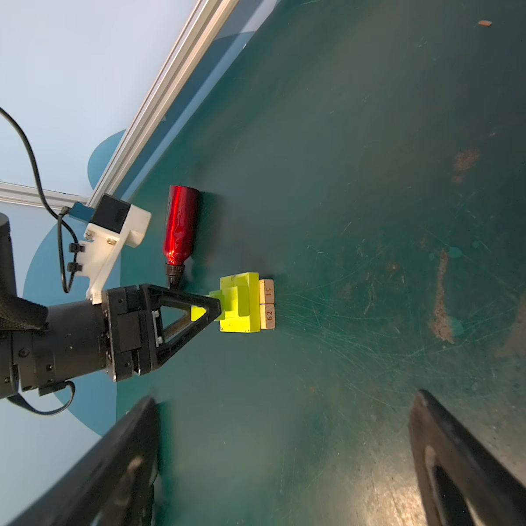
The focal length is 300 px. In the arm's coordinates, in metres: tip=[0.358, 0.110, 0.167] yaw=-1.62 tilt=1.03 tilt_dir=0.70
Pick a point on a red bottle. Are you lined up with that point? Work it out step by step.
Red bottle: at (181, 218)
Going straight down, the gripper lands at: (449, 357)
Gap right in the picture ≈ -0.353 m
Gap up in the picture ≈ 0.163 m
Picture right, in the arm's axes = (cos(yaw), sin(yaw)) = (cos(-1.62), sin(-1.62)) = (-0.049, -0.999)
Picture up, in the arm's axes = (-sin(yaw), cos(yaw)) = (0.999, -0.049)
Move = gap right × picture right + gap up × picture up = -0.353 × (-0.049, -0.999) + 0.163 × (0.999, -0.049) = (0.180, 0.345) m
Target = tip + move = (0.358, 0.110) + (0.180, 0.345) = (0.538, 0.455) m
Distance to move = √(0.180² + 0.345²) = 0.389 m
Lined up (within 0.02 m)? 0.389 ≥ 0.02, so no
